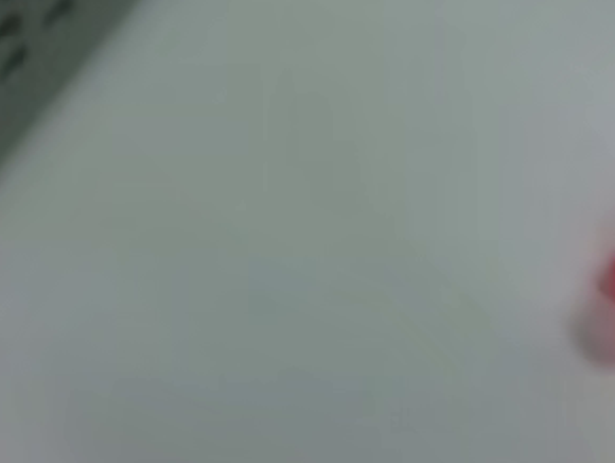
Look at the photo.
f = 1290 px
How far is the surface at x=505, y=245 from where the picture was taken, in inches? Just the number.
8.5

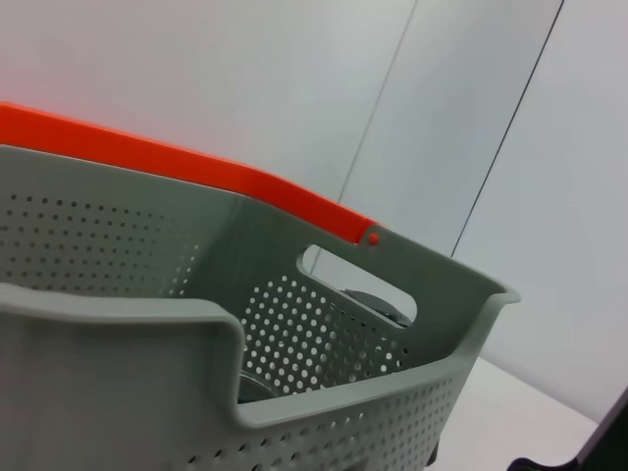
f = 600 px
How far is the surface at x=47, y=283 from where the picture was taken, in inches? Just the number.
16.2

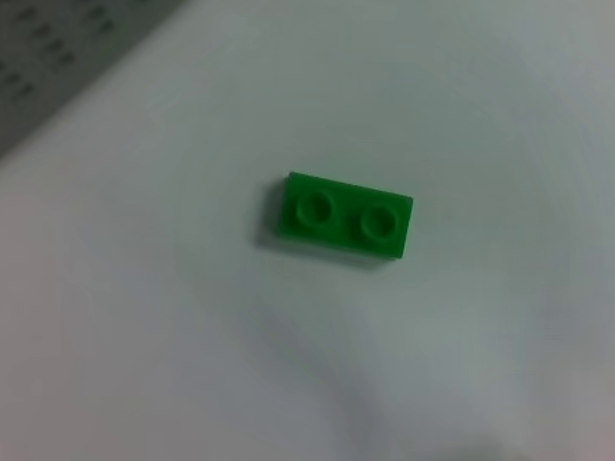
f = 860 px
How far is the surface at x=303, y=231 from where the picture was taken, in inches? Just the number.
8.1

